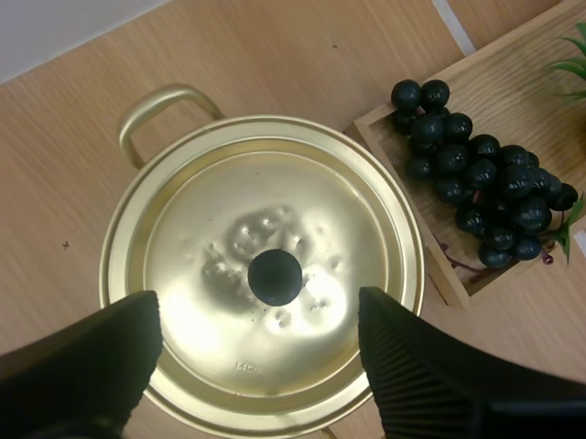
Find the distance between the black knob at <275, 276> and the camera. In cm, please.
16.3 cm.

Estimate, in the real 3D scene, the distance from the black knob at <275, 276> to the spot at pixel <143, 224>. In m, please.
0.074 m.

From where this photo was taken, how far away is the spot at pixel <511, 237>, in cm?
24.0 cm.

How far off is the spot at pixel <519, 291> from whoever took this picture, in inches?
11.4 in.

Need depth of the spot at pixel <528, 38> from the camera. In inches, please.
11.5 in.

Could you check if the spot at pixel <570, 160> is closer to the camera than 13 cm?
Nope.

